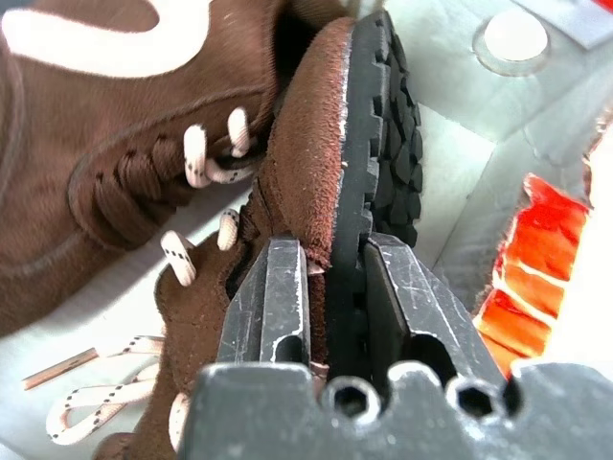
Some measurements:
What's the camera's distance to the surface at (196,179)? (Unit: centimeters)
Around 12.0 centimeters

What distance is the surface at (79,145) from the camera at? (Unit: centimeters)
Around 11.6 centimeters

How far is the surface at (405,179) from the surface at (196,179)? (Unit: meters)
Around 0.066 meters

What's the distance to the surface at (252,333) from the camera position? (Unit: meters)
Around 0.063 meters

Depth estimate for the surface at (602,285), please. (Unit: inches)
Around 3.6 inches

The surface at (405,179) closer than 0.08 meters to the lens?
No

